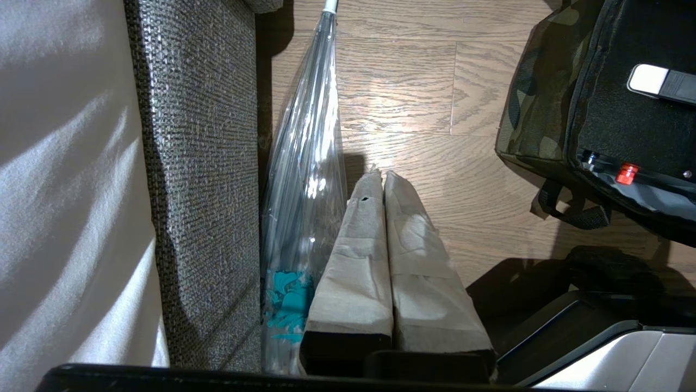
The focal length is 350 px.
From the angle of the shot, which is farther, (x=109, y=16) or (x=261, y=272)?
(x=261, y=272)

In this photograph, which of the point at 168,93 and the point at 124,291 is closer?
the point at 124,291

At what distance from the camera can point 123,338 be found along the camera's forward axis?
18.7cm

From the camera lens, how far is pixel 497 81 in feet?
1.65

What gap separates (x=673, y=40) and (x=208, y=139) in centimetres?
45.6

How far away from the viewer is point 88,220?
0.16 metres

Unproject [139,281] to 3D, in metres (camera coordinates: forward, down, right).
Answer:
(0.202, 0.046, -0.119)

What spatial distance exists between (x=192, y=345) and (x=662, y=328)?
380mm

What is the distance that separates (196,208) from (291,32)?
0.35 m

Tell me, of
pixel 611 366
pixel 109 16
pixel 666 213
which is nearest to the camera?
pixel 109 16

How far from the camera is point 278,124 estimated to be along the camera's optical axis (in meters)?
0.51

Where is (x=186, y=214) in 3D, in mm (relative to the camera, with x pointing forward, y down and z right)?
(251, 9, -114)

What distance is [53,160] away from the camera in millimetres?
144

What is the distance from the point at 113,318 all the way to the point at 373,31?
1.530ft

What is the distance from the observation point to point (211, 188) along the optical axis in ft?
0.94

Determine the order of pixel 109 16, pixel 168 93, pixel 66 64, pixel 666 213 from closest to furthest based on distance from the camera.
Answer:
1. pixel 66 64
2. pixel 109 16
3. pixel 168 93
4. pixel 666 213

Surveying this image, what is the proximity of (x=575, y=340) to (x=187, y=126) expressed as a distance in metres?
0.37

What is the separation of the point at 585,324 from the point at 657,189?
18.1cm

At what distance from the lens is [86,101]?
162 millimetres

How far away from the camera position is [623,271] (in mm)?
440

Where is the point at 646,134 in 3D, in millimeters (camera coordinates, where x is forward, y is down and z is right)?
(364, -70, 316)

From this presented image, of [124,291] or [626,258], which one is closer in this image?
[124,291]

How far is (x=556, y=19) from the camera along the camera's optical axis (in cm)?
42.7
